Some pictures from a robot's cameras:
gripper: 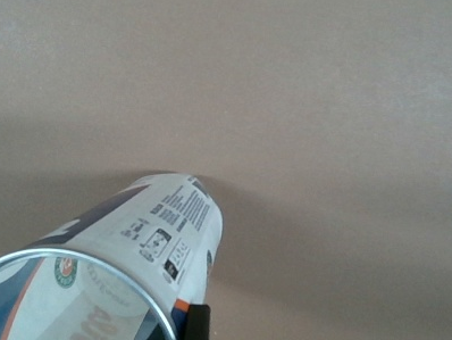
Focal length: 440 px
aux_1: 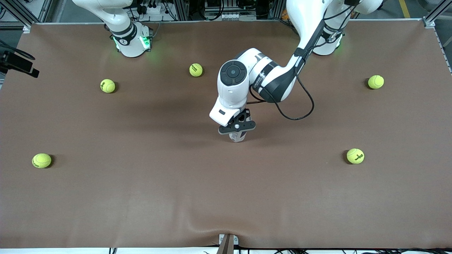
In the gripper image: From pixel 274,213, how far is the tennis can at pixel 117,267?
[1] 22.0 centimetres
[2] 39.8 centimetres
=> [1] 22.0 centimetres
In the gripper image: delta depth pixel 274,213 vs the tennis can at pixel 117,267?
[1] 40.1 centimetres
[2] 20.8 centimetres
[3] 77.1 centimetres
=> [2] 20.8 centimetres
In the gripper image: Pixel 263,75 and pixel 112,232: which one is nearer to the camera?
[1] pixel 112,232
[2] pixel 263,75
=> [1] pixel 112,232
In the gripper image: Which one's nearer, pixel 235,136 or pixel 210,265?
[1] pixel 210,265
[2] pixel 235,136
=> [1] pixel 210,265
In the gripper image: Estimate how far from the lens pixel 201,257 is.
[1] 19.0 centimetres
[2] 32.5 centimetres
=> [1] 19.0 centimetres
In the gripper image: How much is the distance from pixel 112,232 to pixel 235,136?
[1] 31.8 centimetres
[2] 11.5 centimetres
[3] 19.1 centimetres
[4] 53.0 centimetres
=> [3] 19.1 centimetres
